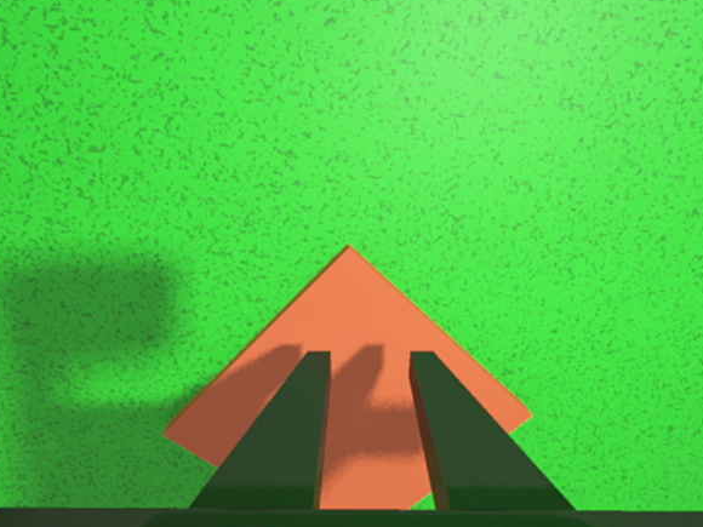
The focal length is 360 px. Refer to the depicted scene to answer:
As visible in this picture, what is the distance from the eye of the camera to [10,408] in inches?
5.51

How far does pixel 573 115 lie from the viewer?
0.375 feet

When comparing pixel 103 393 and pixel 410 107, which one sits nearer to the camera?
pixel 410 107

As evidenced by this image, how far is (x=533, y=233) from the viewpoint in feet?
0.416

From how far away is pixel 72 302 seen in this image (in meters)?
0.127

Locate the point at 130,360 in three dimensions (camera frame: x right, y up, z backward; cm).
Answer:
(-8.2, -3.6, -13.6)

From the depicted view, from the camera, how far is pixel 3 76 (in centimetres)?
10.3

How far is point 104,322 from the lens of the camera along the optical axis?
13.0 centimetres

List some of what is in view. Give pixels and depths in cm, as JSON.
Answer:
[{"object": "tile", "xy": [361, 385], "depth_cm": 13.7}]

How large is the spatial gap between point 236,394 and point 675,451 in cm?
19.7

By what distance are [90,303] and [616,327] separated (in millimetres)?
196

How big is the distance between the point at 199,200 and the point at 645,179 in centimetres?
14.8

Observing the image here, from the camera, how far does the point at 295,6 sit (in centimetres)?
10.1

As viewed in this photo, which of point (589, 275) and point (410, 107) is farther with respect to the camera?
point (589, 275)

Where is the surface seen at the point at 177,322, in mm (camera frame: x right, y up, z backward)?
(-63, -21, -131)

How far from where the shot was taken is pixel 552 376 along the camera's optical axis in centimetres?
14.8

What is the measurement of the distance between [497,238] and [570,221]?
0.026 metres
